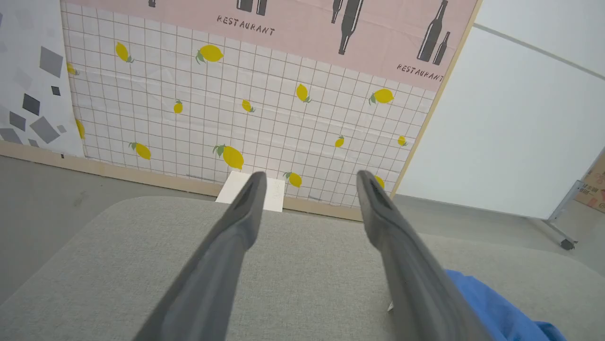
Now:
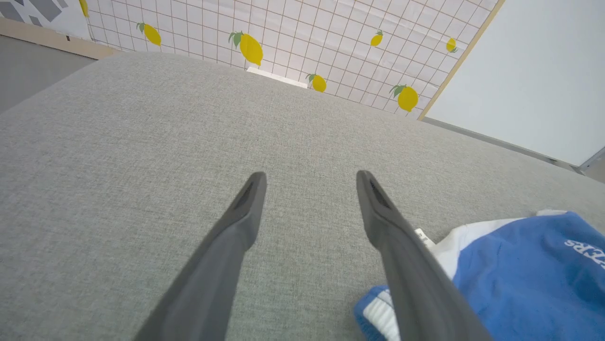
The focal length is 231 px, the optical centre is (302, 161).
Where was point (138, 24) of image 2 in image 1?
[130, 144]
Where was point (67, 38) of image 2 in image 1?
[61, 156]
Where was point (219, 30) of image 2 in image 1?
[204, 144]
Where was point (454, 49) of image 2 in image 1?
[405, 143]
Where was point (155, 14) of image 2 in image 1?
[147, 135]
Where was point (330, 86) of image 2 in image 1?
[305, 180]
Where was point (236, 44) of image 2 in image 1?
[219, 154]
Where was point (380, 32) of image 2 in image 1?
[341, 136]
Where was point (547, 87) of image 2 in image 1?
[494, 158]
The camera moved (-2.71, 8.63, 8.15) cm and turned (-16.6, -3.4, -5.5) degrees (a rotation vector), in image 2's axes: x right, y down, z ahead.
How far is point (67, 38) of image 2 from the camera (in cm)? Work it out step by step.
Match in image 1: (61, 156)
Lens distortion: too large to triangulate
Depth ≈ 80.1 cm
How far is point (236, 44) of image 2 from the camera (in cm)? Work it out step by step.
Match in image 1: (219, 154)
Lens distortion: small
With the camera's turn undone = (219, 154) rotated by (16.6, 3.4, 5.5) degrees = (234, 78)
Parallax in y = 78 - 44 = 34 px
Pixels from centre = 78 - 161 = -83 px
Depth = (focal length · move down - pixels from centre · move ahead) / parallax = (231 · 8.63 - (-83) · 8.15) / 34 = (1993.53 - (-676.45)) / 34 = 2669.98 / 34 = 78.5 cm
